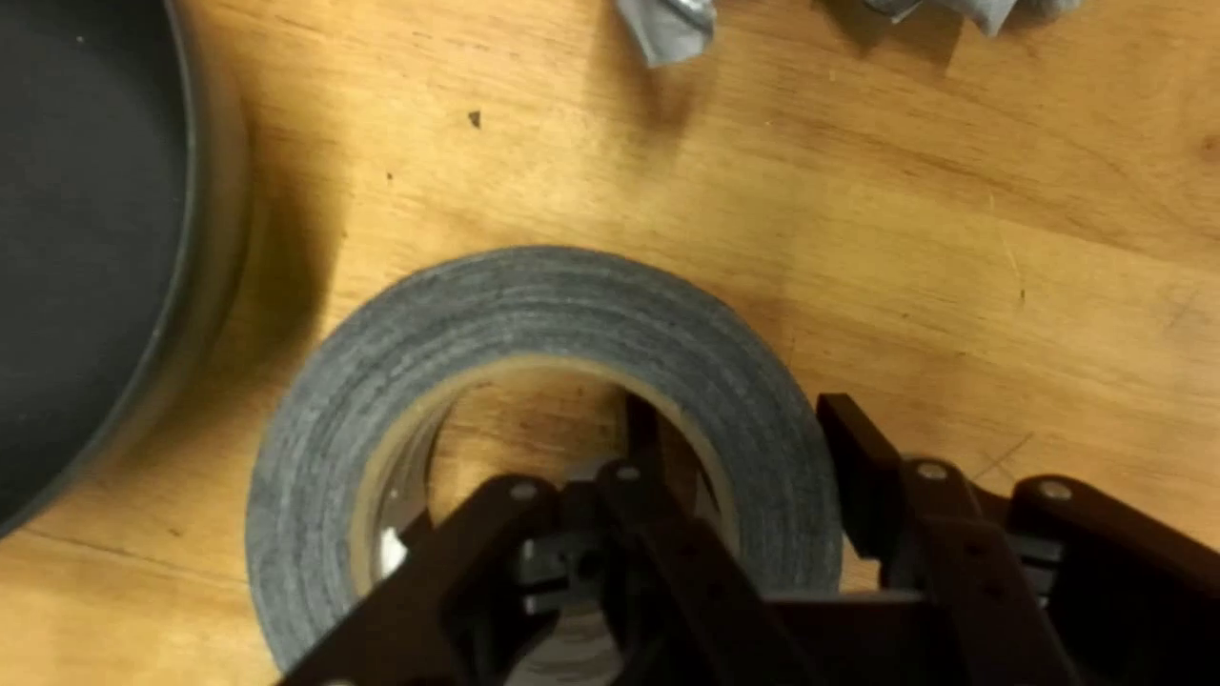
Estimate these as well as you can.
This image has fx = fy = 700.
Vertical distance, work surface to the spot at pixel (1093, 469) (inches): 0
